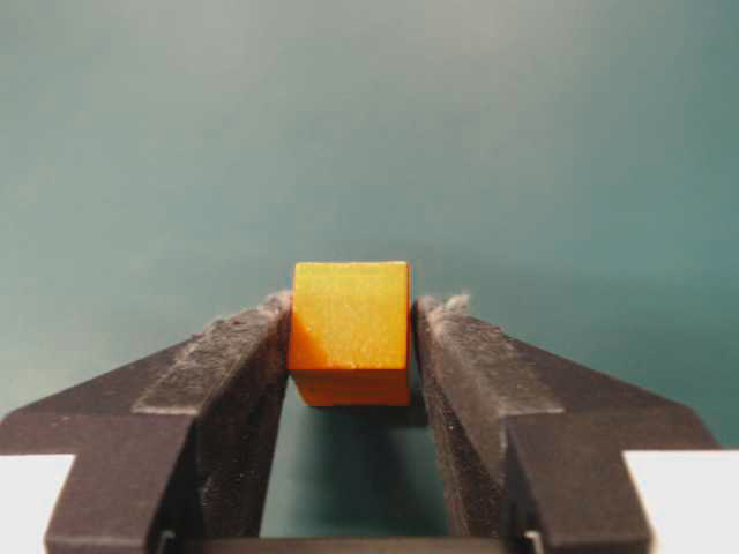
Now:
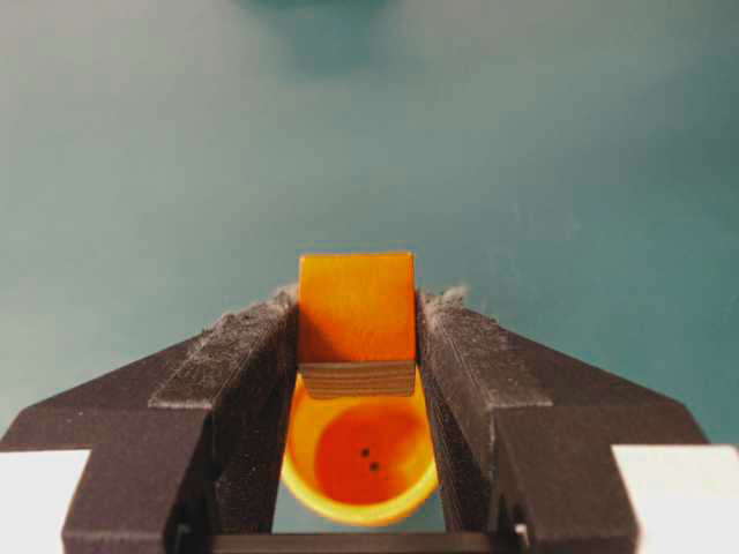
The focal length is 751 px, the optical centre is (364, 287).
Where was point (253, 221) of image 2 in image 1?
out of view
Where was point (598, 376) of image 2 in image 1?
on the gripper
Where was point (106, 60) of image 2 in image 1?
out of view
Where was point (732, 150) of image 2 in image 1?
out of view
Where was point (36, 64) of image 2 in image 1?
out of view
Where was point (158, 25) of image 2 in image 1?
out of view
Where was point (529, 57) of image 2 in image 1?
out of view
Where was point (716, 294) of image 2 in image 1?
out of view
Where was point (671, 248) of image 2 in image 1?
out of view
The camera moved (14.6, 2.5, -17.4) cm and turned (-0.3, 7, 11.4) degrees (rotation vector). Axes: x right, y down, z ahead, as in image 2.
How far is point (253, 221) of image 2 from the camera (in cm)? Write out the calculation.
Match in image 1: out of view, so can't triangulate
Estimated depth ≈ 35.2 cm
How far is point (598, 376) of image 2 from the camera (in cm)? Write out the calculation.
Match in image 1: it moves with the camera, so can't triangulate
Estimated depth ≈ 10.5 cm
